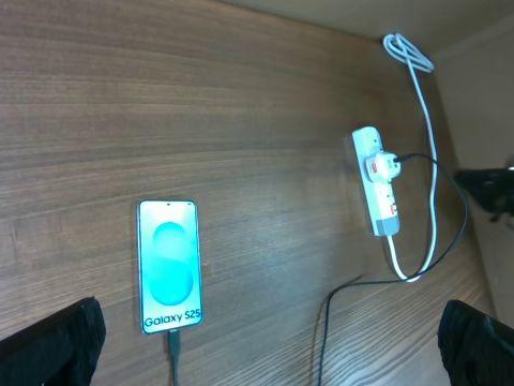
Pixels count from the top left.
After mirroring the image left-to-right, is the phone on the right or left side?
right
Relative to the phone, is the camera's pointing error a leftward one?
no
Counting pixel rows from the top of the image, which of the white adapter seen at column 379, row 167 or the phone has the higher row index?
the phone
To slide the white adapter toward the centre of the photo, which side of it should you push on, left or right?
right
